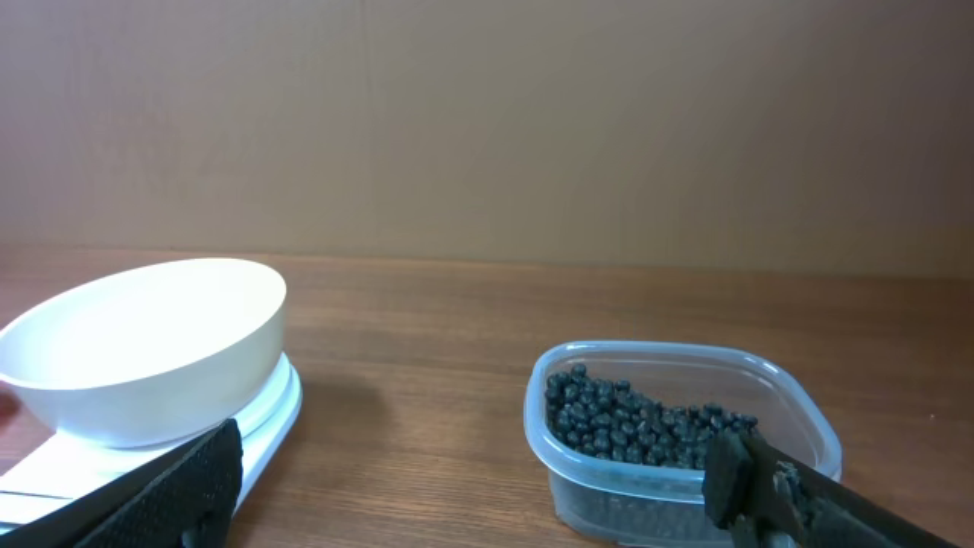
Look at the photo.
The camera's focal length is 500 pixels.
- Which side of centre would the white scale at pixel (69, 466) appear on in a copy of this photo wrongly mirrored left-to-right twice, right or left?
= left
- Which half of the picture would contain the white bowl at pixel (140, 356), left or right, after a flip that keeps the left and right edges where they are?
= left
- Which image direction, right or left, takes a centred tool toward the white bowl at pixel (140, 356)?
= left
